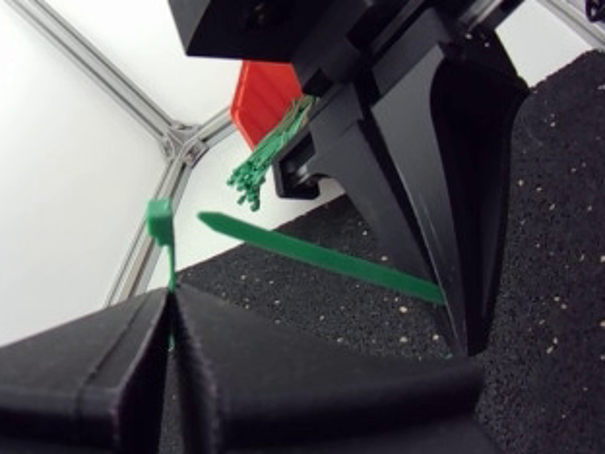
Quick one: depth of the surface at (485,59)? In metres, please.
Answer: 0.135 m
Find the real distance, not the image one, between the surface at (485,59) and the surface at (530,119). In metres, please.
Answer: 0.261 m
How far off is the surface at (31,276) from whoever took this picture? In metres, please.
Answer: 0.531 m
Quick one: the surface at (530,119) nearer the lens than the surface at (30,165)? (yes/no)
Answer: yes
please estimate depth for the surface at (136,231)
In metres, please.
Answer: 0.727 m
